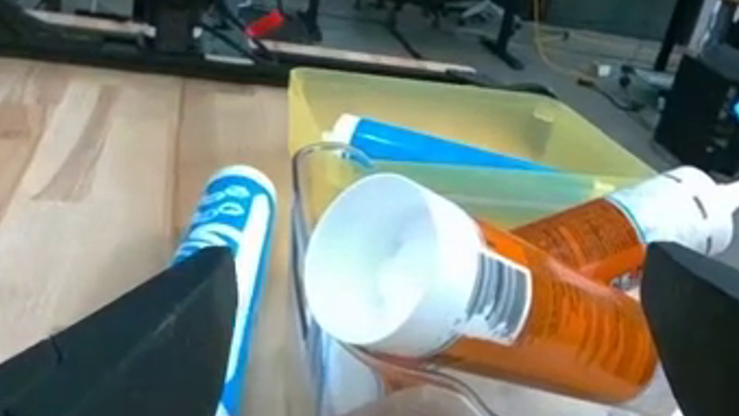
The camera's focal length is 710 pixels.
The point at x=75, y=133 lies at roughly 55 cm from the camera.
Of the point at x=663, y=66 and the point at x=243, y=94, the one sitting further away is the point at x=663, y=66.
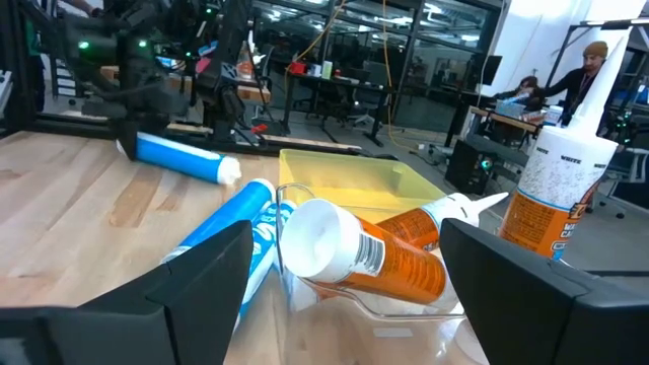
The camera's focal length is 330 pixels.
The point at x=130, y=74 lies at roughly 52 cm from the camera.
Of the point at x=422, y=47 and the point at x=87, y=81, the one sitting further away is the point at x=422, y=47.
